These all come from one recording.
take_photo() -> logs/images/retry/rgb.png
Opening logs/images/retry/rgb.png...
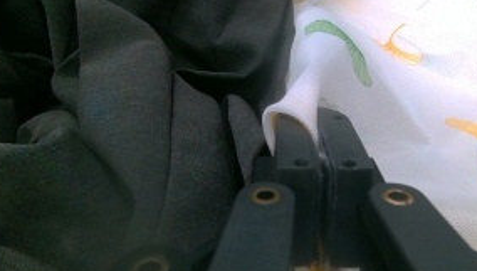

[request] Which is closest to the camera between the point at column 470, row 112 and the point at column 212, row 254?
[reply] The point at column 212, row 254
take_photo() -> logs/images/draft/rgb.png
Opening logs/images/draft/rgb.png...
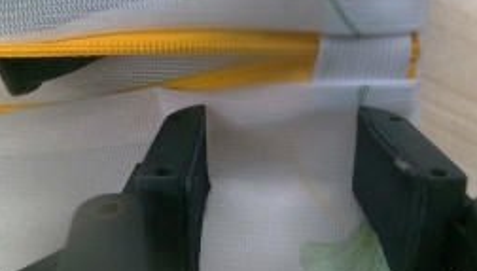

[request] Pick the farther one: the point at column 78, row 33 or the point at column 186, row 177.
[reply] The point at column 78, row 33
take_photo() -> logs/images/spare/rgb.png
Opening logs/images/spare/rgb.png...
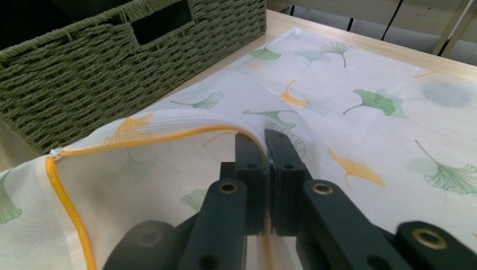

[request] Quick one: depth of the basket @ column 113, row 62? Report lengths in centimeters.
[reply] About 26.9 cm
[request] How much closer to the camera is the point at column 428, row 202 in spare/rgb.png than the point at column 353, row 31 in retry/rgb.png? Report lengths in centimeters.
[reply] 10.9 cm
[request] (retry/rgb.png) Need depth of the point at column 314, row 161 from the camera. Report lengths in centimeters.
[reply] About 8.2 cm
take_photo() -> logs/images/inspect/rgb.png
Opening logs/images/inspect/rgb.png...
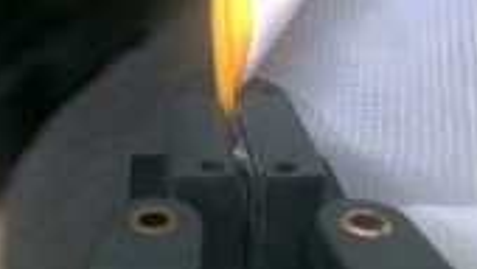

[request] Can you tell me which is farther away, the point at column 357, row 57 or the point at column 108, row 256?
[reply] The point at column 357, row 57
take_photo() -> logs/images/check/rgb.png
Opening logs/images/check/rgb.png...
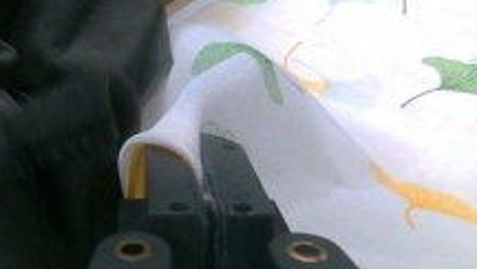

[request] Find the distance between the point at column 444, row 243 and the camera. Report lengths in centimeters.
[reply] About 22.7 cm
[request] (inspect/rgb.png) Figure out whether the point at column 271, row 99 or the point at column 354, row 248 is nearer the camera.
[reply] The point at column 354, row 248
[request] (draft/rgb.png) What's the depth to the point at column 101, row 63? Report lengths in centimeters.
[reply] About 11.0 cm
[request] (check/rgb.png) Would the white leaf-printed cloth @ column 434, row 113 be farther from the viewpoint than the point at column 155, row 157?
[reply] Yes
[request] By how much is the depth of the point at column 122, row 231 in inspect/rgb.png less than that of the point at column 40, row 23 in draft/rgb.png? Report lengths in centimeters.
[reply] 4.8 cm
